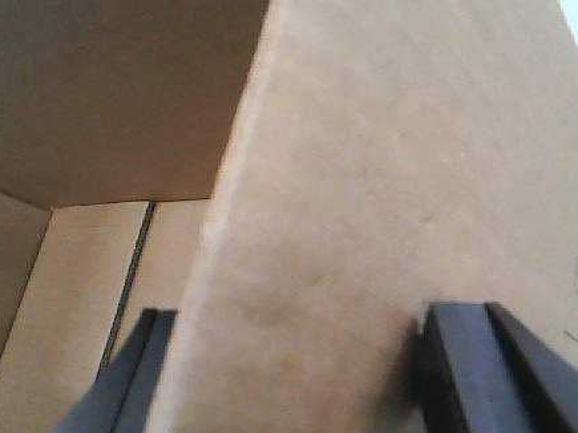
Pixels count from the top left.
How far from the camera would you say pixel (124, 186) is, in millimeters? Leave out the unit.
405

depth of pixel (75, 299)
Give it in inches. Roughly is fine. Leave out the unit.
17

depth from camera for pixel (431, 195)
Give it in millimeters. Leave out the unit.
111

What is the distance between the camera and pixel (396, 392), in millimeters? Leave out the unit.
103

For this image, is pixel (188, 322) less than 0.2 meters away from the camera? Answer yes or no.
Yes

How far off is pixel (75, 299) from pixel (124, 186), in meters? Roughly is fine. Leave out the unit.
0.09

